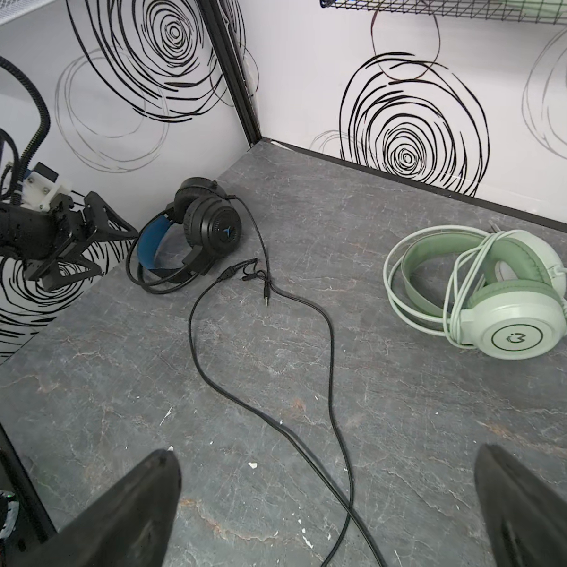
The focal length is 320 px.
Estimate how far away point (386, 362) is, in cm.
42.6
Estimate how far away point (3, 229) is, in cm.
34.6
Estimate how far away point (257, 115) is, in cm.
83.1
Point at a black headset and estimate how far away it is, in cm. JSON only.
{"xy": [201, 209], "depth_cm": 52.4}
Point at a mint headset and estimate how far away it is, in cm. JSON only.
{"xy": [503, 312], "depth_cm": 34.1}
